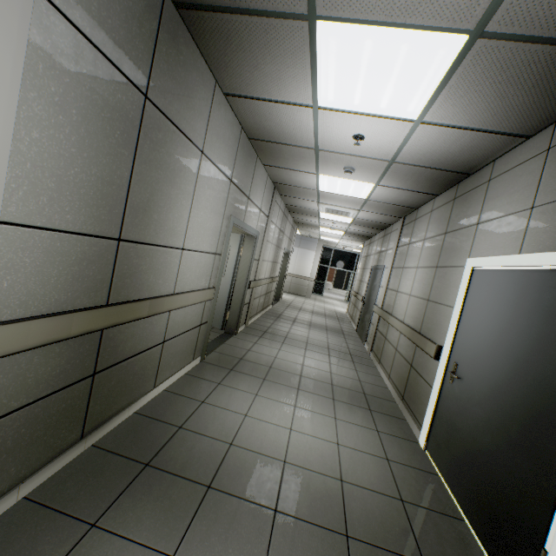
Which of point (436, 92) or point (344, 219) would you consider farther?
point (344, 219)

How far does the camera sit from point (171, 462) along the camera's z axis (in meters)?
2.16

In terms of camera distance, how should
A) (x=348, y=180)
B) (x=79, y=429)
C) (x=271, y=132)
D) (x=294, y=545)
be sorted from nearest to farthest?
(x=294, y=545) → (x=79, y=429) → (x=271, y=132) → (x=348, y=180)

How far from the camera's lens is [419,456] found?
117 inches

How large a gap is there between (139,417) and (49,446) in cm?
85

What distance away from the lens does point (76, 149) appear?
1.51 m

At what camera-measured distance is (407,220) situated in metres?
6.11

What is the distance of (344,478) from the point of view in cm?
240

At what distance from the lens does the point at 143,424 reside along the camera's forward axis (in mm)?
2512

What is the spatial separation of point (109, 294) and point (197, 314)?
1690mm

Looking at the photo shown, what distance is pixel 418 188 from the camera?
436cm

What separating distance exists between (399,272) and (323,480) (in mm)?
4438

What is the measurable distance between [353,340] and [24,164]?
7453 millimetres

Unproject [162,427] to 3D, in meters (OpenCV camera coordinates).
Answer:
(-1.04, 1.36, 2.52)

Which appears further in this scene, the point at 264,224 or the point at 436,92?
the point at 264,224

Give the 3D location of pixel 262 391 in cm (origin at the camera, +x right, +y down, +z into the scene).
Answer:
(-20, 148, 362)

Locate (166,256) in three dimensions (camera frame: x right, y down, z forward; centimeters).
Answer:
(-105, -20, 261)

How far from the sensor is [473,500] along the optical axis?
2188 millimetres

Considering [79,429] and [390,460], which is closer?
[79,429]

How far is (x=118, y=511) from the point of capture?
5.58 feet

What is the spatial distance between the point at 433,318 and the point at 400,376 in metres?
1.22

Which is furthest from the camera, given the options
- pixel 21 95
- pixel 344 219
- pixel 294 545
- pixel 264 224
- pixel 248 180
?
pixel 344 219

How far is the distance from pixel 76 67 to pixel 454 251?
12.9 feet
